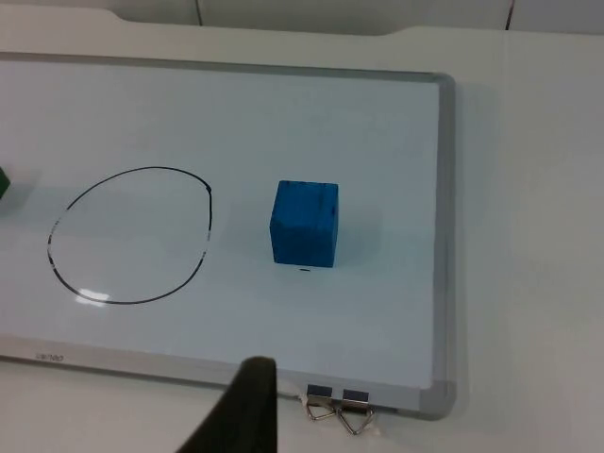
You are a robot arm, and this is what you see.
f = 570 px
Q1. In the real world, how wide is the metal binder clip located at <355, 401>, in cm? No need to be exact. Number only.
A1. 2

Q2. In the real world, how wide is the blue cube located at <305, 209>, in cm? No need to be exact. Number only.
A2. 5

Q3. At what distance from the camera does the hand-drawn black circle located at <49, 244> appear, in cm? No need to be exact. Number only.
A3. 51

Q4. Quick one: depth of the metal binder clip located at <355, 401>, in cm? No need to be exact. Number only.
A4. 39

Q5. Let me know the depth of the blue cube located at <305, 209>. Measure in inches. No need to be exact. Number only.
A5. 17

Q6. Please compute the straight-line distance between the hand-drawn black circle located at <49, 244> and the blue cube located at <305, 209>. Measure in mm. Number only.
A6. 233

